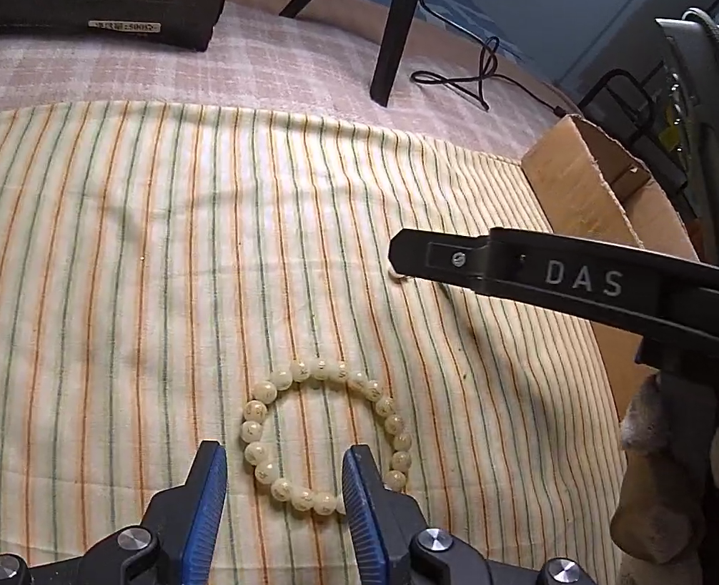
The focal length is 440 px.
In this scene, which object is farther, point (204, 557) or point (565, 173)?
point (565, 173)

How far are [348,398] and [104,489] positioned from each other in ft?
0.300

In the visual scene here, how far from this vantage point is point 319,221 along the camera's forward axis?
19.8 cm

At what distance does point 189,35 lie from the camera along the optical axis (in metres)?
0.234

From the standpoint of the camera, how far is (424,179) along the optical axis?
254 millimetres

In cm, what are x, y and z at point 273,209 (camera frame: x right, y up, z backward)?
(-3.7, 3.7, -18.9)

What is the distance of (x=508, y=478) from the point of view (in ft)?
0.576

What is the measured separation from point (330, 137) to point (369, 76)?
117 millimetres

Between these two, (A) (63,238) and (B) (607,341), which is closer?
(A) (63,238)

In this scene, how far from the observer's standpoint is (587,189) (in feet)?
0.849

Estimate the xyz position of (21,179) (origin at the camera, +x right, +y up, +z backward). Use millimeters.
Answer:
(-136, 53, -140)

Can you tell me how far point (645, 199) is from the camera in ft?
1.218

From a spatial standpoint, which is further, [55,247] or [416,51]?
[416,51]

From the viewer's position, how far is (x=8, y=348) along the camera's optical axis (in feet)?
0.361

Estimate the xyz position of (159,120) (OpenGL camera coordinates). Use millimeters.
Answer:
(-94, 88, -189)

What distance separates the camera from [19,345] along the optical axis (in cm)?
11.3

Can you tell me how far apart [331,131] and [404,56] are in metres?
0.192

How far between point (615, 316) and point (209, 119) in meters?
0.197

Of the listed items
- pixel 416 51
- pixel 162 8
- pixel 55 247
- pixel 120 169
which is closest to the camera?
pixel 55 247

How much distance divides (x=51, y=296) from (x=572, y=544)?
25.5cm

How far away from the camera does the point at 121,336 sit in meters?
0.133

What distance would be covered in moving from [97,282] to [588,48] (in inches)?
92.09

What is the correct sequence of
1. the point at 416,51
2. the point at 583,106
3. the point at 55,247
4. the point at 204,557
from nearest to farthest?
the point at 204,557 → the point at 55,247 → the point at 416,51 → the point at 583,106
